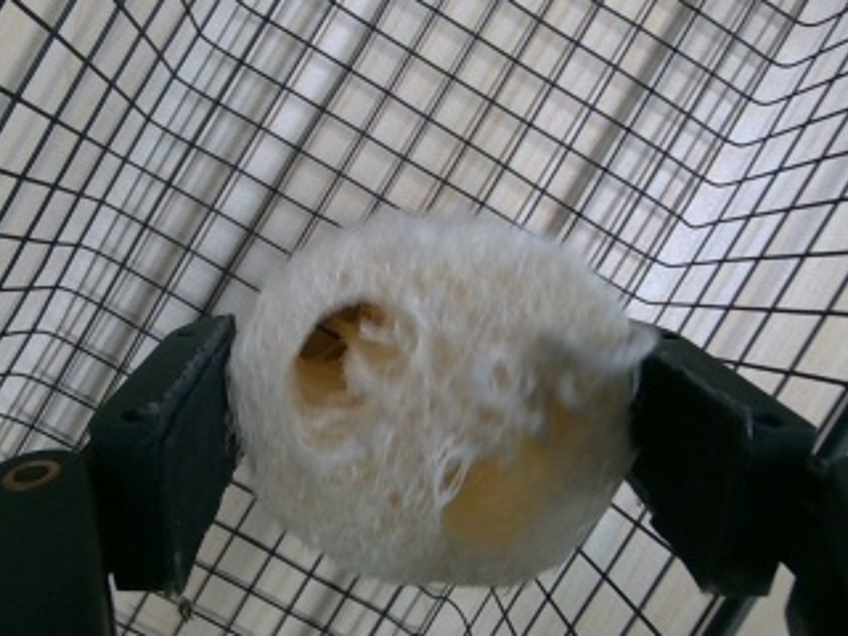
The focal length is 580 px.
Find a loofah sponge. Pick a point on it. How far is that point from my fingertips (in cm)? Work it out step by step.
Where the fingertips would meet: pixel (417, 356), depth ≈ 11.4 cm
Loofah sponge: pixel (441, 351), depth ≈ 7.8 cm
Forward = object depth - fingertip depth = 7.8 - 11.4 = -3.6 cm
Right of the fingertips ≈ 0.0 cm
Down from the fingertips ≈ -0.3 cm
Straight-line distance = sqrt(forward^2 + right^2 + down^2) = sqrt((-3.6)^2 + 0.0^2 + (-0.3)^2) = 3.6 cm
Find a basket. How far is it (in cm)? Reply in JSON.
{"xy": [139, 141], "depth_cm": 15.7}
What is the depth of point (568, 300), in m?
0.08
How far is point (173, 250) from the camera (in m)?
0.16
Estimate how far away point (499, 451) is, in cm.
8.1
